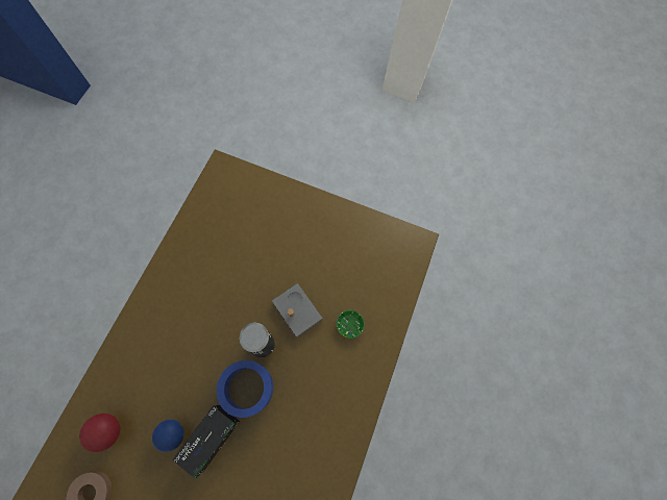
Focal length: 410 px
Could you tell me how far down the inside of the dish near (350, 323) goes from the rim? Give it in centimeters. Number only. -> 1.3
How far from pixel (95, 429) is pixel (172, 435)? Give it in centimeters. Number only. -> 13.5
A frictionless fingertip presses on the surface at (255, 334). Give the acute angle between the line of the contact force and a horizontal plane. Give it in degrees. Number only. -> 90
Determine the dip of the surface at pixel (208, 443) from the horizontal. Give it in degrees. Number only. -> 0
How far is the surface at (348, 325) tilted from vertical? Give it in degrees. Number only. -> 90
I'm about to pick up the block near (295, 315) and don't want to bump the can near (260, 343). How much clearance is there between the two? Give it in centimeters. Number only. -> 4.0
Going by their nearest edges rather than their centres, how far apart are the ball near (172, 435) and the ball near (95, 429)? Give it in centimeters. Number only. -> 6.3
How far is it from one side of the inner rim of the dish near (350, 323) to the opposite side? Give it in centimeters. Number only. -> 5.7
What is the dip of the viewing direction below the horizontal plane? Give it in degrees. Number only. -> 71
